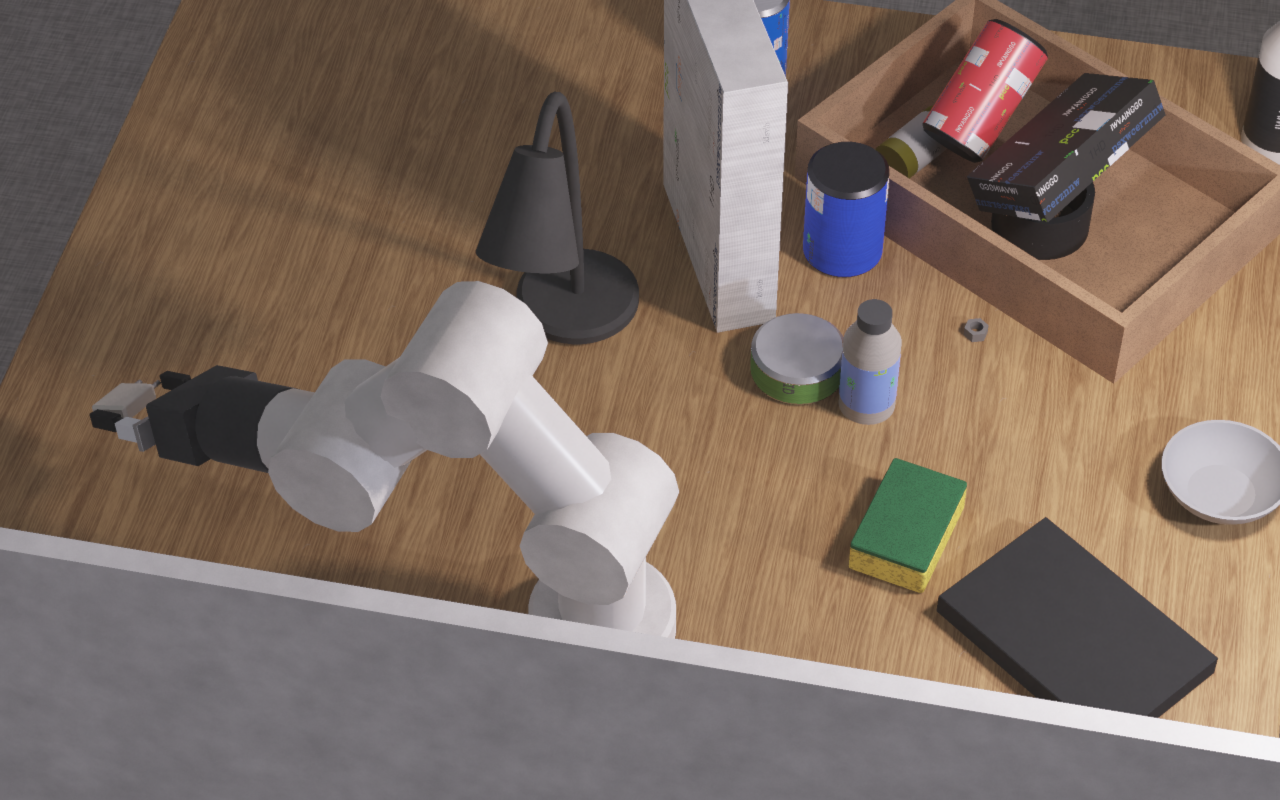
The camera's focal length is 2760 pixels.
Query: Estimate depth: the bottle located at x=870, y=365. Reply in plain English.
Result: 7.8 feet or so.
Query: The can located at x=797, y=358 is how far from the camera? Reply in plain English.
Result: Approximately 8.0 feet.
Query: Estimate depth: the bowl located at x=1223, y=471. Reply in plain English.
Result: 7.8 feet from the camera.
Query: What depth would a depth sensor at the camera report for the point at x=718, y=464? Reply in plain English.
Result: Approximately 7.9 feet.
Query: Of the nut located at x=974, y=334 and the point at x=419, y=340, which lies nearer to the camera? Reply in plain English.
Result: That would be the point at x=419, y=340.
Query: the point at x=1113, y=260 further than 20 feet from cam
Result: no
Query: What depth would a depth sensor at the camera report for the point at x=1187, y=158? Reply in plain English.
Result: Roughly 8.5 feet from the viewpoint.
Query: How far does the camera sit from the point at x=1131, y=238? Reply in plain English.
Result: Close to 8.4 feet.
